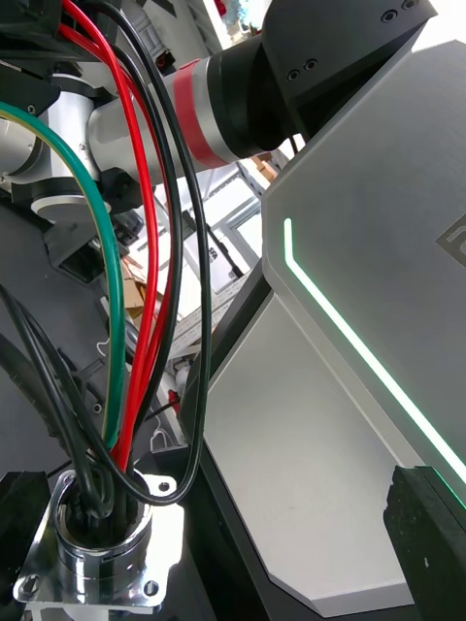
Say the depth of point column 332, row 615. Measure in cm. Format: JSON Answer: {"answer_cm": 15.7}
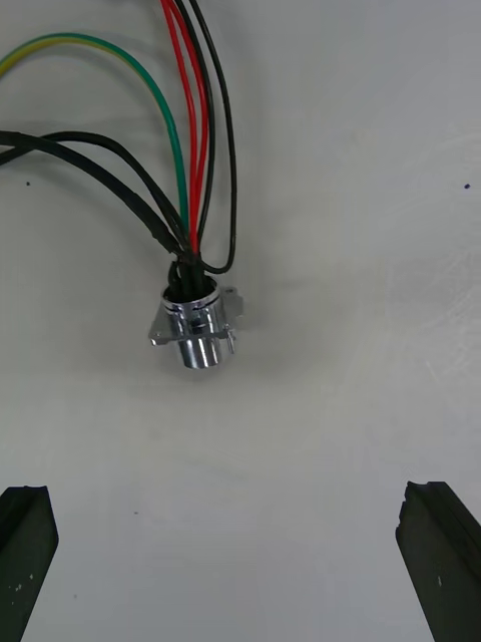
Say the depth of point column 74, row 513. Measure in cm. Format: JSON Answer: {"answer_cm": 21.2}
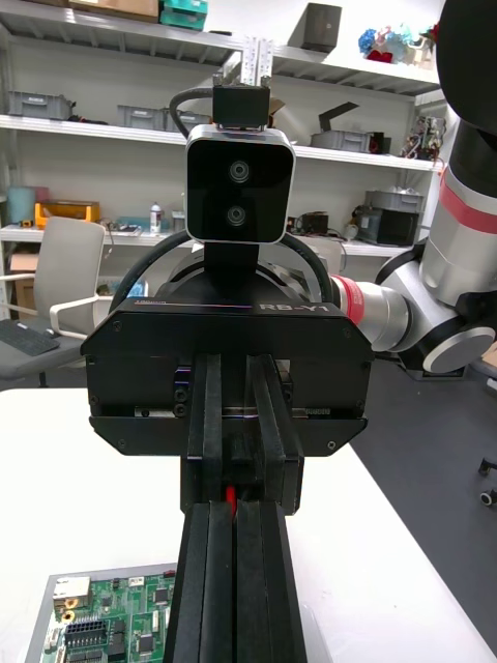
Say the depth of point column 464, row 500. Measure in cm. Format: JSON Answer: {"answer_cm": 169.8}
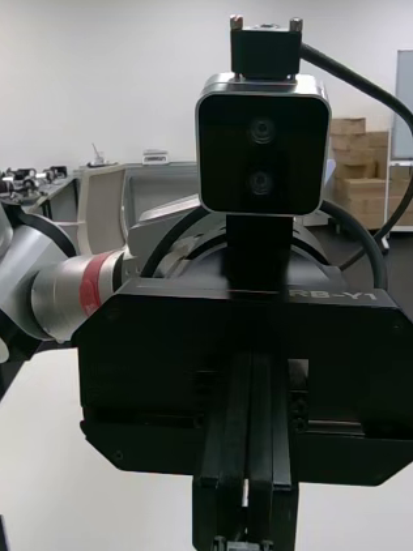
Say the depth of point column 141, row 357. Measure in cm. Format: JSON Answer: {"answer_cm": 17.0}
